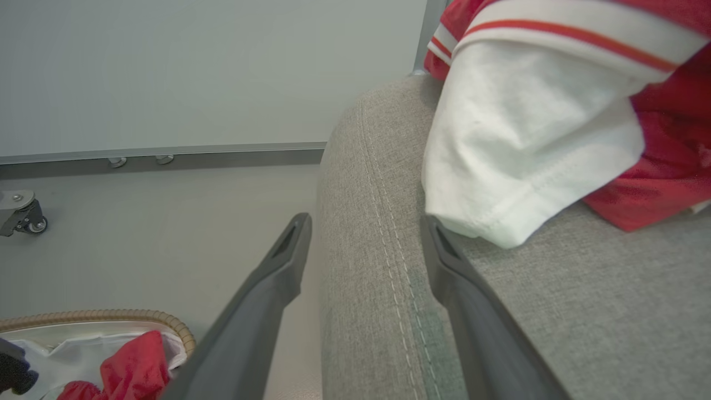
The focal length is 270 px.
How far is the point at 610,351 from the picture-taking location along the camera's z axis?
9.1cm

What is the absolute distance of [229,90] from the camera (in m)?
0.50

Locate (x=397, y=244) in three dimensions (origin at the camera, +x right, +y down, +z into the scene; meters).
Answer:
(0.023, 0.024, 0.144)

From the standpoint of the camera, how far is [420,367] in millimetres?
109

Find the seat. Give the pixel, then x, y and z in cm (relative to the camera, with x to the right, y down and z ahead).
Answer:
[555, 311], at (7.8, 4.3, 10.3)

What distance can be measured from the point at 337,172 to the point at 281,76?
1.188ft

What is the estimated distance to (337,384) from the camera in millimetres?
141

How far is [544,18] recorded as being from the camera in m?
0.09

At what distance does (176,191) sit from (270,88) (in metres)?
0.31

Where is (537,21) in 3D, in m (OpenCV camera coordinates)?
(0.066, -0.064, 0.095)

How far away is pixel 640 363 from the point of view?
8.7 cm

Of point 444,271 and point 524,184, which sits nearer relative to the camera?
point 444,271

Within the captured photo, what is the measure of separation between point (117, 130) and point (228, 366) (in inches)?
26.23

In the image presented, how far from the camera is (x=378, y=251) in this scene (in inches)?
5.89

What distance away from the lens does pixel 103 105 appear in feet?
1.58

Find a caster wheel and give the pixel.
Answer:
(22, 213)

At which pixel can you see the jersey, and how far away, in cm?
[527,139], 10.6 cm

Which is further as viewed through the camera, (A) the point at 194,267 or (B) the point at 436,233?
(A) the point at 194,267

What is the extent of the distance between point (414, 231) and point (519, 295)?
0.177 ft

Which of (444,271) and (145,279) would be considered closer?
(444,271)
